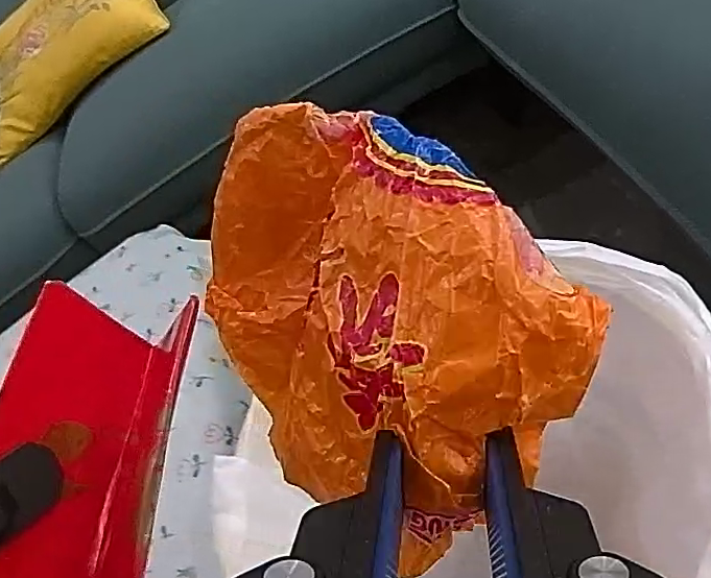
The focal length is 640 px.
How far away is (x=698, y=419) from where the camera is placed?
10.16 inches

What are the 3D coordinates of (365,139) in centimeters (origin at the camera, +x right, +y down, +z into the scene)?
(0.2, -3.3, 14.2)

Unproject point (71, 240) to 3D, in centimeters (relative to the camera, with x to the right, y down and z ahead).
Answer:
(-45.3, -7.6, 95.8)

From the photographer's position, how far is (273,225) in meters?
0.172

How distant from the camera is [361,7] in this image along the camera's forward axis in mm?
878

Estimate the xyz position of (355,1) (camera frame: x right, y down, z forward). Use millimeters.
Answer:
(-9, -417, 880)

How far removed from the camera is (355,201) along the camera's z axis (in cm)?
13.6

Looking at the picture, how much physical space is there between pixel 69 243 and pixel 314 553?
3.240 feet

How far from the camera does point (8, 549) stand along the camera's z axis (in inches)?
5.54

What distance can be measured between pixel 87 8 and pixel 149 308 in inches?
32.35

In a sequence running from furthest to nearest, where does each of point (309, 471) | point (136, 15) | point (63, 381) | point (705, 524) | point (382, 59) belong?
1. point (136, 15)
2. point (382, 59)
3. point (705, 524)
4. point (63, 381)
5. point (309, 471)

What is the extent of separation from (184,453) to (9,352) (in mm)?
304

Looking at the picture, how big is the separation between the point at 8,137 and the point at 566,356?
1.211 meters

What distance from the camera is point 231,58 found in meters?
0.899

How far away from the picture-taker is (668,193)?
510 millimetres

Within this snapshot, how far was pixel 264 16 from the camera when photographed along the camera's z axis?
91.6 centimetres

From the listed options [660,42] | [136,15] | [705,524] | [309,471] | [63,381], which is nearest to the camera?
[309,471]

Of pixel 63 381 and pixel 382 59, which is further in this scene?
pixel 382 59

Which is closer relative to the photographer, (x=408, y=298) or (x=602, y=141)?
(x=408, y=298)

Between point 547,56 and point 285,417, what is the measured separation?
2.035 feet

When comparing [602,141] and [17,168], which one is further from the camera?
[17,168]

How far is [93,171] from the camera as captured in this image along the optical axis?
36.46 inches

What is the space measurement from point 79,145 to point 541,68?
71.2 cm
